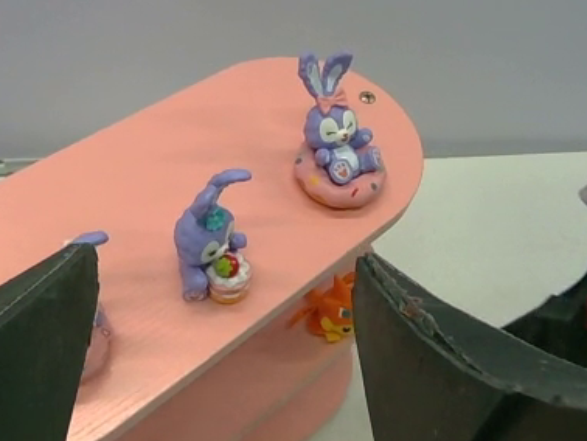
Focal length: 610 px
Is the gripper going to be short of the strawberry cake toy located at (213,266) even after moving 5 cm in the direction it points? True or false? True.
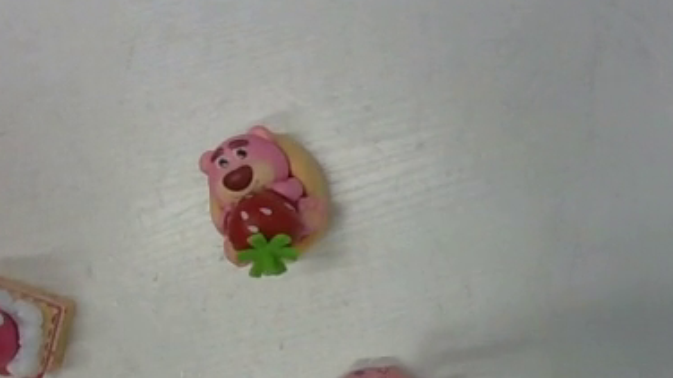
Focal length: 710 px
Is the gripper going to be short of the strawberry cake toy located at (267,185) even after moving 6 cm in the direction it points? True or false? True.
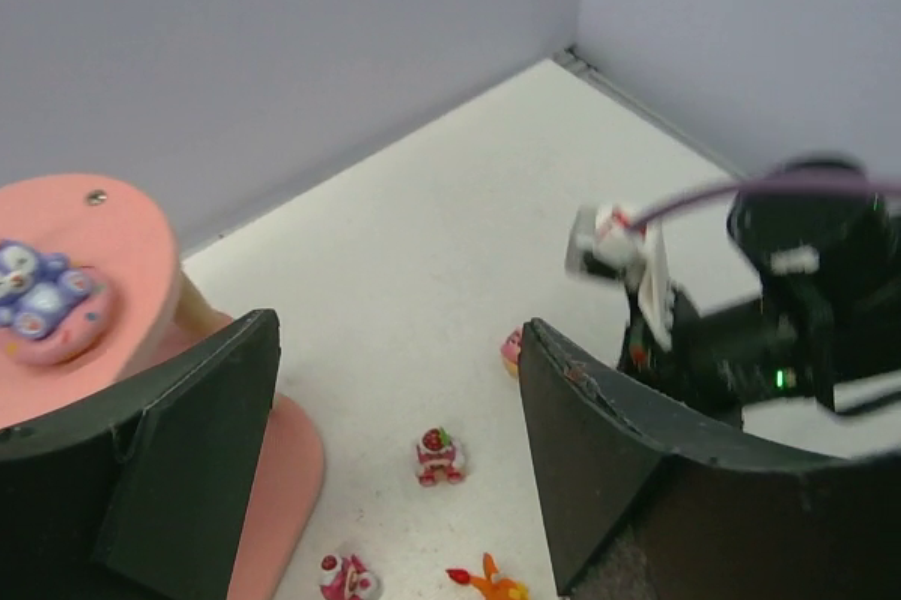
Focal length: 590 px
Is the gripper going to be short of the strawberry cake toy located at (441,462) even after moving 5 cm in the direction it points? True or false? True.
